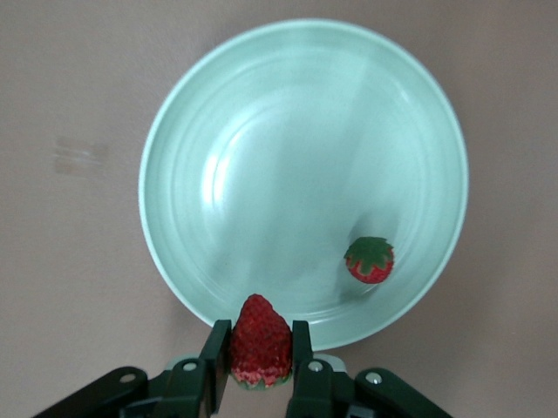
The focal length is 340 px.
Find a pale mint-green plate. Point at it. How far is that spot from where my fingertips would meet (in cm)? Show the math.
Where the fingertips would meet: at (260, 340), depth ≈ 16.4 cm
Pale mint-green plate: at (309, 138), depth ≈ 21.3 cm
Forward = object depth - fingertip depth = 21.3 - 16.4 = 4.9 cm
Right of the fingertips ≈ 2.8 cm
Down from the fingertips ≈ -10.9 cm
Distance = sqrt(forward^2 + right^2 + down^2) = sqrt(4.9^2 + 2.8^2 + (-10.9)^2) = 12.3 cm
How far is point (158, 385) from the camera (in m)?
0.114
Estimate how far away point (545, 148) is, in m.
0.237
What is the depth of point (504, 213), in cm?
24.4
